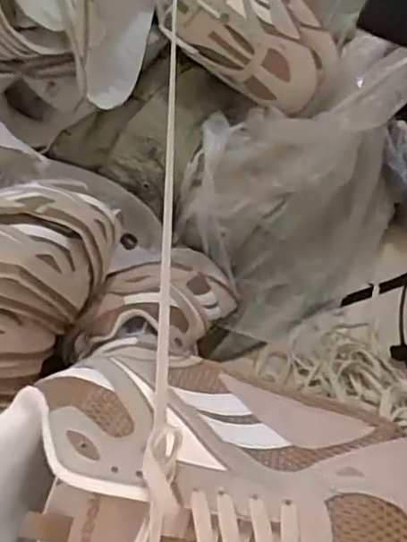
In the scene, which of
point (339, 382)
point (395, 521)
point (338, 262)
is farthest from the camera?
point (338, 262)

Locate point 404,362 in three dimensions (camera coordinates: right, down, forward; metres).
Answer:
(0.250, 0.110, 0.784)

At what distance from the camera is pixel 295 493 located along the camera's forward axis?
310 mm

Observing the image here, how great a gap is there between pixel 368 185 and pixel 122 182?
0.332 metres

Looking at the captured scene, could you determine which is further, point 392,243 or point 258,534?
point 392,243

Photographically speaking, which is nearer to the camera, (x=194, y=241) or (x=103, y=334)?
(x=103, y=334)

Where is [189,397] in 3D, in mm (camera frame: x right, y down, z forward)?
(-8, 68, 352)

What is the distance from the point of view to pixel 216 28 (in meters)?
0.756

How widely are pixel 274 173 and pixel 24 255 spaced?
35.4 cm

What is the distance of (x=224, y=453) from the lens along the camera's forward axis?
32.4 centimetres

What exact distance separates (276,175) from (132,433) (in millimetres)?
547

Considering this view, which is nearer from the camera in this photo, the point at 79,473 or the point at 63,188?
the point at 79,473

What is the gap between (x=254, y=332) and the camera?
0.805 meters

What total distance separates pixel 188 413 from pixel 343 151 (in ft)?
1.777

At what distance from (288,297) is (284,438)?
486mm

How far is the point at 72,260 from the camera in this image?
2.124 feet

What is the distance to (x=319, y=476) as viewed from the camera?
12.39 inches

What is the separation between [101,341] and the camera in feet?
2.263

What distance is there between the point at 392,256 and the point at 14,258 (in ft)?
1.738

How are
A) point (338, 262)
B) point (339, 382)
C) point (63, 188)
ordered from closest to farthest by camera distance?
1. point (63, 188)
2. point (339, 382)
3. point (338, 262)

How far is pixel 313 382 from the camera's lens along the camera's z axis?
77.0 cm

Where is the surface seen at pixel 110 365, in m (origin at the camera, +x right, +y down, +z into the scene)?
(-0.053, 0.052, 0.366)

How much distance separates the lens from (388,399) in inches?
28.88
